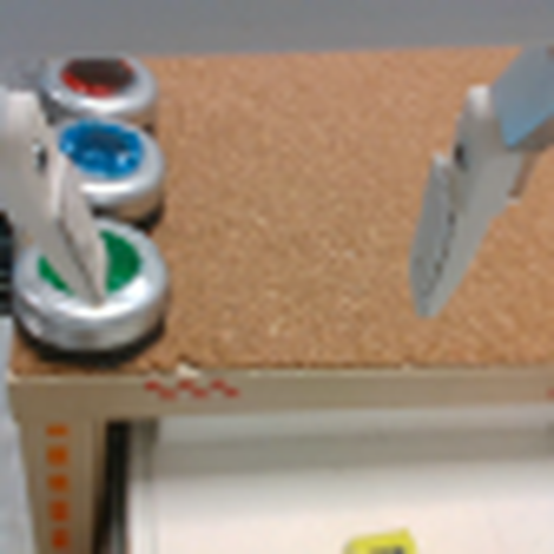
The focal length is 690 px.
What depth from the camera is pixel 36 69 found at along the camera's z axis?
1.135m

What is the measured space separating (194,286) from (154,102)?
0.126 metres

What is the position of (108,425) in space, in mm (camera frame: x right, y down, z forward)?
(-112, 95, 447)

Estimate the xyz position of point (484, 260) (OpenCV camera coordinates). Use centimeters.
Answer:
(12.2, -1.1, 42.3)

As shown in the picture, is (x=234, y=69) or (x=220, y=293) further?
(x=234, y=69)

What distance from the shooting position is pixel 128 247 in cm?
32.8

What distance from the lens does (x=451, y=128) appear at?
52.0 centimetres

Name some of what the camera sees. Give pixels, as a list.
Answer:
- silver ring (122,273)

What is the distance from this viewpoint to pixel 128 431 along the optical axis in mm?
444

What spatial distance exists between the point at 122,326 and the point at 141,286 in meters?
0.020

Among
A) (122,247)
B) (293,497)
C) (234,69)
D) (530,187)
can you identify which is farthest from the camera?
(234,69)

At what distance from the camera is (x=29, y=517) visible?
1.425 ft

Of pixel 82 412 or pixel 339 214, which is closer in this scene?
pixel 82 412

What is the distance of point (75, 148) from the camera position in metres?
0.363

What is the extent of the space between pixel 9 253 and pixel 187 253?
76.2cm

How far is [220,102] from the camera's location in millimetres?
489

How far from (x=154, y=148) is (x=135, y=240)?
0.069 meters

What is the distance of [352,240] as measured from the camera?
41.5cm
